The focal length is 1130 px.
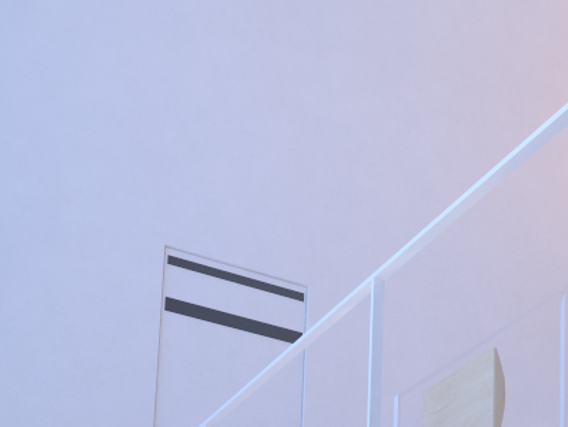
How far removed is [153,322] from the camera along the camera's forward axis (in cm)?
274

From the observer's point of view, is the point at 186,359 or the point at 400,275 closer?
the point at 186,359

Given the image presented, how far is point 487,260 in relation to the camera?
3.27 m

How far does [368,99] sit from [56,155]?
90 centimetres

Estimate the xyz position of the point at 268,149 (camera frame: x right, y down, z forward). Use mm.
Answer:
(-36, -140, 3097)

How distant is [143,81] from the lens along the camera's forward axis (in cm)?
302

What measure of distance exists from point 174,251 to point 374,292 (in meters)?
1.24

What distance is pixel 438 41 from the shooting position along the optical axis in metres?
3.51

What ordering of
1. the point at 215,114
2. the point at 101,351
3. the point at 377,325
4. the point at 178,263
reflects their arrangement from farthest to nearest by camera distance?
1. the point at 215,114
2. the point at 178,263
3. the point at 101,351
4. the point at 377,325

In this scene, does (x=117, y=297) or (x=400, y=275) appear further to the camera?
(x=400, y=275)

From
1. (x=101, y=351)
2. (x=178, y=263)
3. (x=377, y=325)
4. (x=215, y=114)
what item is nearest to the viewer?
(x=377, y=325)

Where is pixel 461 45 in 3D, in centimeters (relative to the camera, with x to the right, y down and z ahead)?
(50, -43, 355)

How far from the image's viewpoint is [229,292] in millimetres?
2870

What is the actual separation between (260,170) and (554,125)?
1.72m

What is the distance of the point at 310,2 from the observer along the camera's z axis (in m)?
3.36

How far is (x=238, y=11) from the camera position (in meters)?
3.24

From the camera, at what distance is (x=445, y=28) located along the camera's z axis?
355 cm

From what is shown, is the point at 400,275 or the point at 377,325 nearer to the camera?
the point at 377,325

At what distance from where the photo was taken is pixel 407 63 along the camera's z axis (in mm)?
3427

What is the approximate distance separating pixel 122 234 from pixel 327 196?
582mm

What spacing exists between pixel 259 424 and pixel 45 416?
1.69 ft

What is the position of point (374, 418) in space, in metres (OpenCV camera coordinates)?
(0.12, 0.26, 1.58)

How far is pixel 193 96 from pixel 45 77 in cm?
36
